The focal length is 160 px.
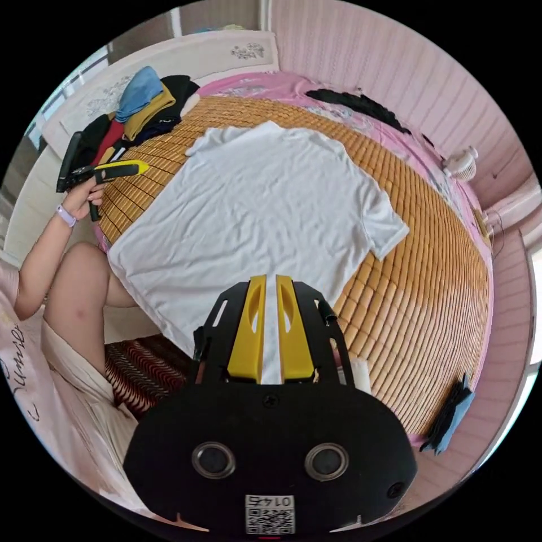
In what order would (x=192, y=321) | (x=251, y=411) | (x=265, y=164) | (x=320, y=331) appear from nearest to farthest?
(x=251, y=411) < (x=320, y=331) < (x=192, y=321) < (x=265, y=164)

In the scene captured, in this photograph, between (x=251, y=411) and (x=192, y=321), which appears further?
(x=192, y=321)

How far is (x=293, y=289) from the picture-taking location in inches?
3.97

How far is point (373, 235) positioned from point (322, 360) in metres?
0.369

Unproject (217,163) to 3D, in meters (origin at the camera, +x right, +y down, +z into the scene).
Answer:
(-0.147, -0.308, 0.356)

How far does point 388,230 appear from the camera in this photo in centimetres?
33.2

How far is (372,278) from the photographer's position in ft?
0.988

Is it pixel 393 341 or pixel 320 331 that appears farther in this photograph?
pixel 393 341

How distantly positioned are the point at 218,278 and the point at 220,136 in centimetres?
47.9

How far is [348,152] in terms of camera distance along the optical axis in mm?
397

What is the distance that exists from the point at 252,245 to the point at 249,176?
0.194 metres

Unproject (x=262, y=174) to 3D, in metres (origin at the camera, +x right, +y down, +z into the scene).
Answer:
(-0.022, -0.254, 0.351)

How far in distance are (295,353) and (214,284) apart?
9.83 inches

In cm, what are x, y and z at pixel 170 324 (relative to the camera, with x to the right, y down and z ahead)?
(-20.2, 9.7, 27.1)

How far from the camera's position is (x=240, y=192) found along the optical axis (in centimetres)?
33.4

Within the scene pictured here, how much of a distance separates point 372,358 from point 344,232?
277 millimetres

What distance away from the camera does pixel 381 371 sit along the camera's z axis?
0.841 ft

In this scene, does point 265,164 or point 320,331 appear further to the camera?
point 265,164

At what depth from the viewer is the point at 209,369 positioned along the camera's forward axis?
57 mm

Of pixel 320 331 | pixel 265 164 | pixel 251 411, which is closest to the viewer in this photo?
pixel 251 411

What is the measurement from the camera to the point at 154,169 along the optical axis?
356mm

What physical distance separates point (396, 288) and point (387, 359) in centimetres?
16.1

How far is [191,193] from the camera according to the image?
330mm
